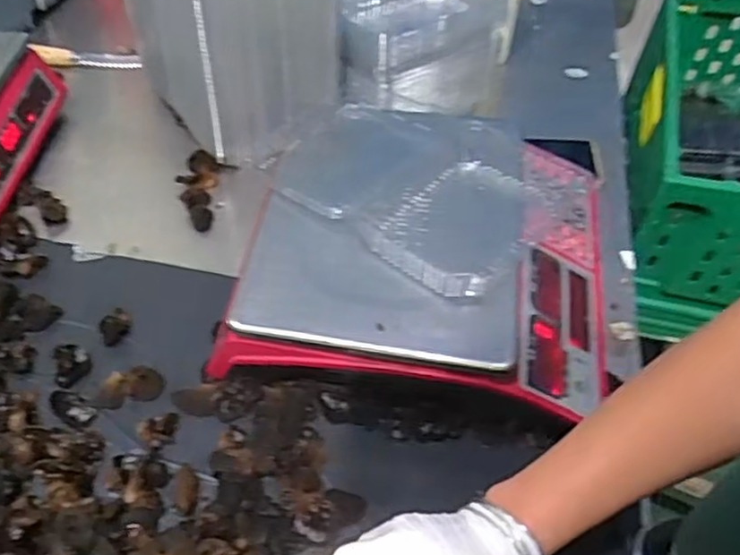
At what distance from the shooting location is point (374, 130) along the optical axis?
2.293ft

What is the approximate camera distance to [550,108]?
2.911 ft

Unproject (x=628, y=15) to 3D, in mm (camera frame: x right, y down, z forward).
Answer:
(449, -470, 1388)

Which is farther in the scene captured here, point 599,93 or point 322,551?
point 599,93

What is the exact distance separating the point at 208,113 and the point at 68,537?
20.29 inches

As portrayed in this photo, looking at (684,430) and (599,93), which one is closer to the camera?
(684,430)

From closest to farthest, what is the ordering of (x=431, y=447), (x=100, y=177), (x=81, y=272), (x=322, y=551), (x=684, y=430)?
1. (x=684, y=430)
2. (x=322, y=551)
3. (x=431, y=447)
4. (x=81, y=272)
5. (x=100, y=177)

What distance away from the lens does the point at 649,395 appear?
46.0cm

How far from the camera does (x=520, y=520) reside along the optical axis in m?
0.454

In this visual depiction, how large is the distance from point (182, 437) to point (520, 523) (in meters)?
0.286

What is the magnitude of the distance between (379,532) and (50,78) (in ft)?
2.463

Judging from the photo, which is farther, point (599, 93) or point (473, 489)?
point (599, 93)

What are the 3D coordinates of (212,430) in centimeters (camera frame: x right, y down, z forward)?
(-14.1, 13.5, 58.6)

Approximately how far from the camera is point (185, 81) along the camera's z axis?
2.743 ft

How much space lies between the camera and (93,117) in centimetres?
91.3

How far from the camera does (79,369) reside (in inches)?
24.18

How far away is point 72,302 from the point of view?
2.206ft

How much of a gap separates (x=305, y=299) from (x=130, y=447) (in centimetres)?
20.3

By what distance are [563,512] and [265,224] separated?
32.3 centimetres

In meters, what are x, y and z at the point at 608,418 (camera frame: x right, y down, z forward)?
(0.147, 0.091, 0.468)

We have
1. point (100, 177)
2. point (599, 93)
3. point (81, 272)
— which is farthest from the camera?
point (599, 93)

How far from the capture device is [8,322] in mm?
637

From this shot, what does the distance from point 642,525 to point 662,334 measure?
424mm
